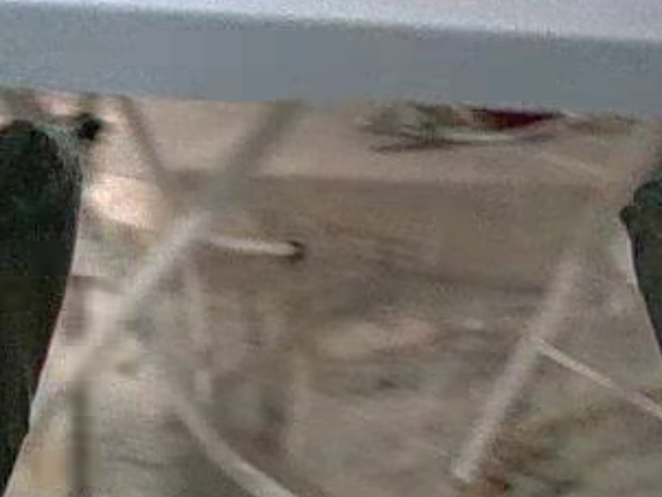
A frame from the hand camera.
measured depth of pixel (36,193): 0.083 meters
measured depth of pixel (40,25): 0.335 meters
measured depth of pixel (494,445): 1.169 meters
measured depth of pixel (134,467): 1.020 meters
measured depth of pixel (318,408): 1.143 meters
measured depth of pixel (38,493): 0.969 meters
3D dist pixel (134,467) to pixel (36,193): 0.989 meters
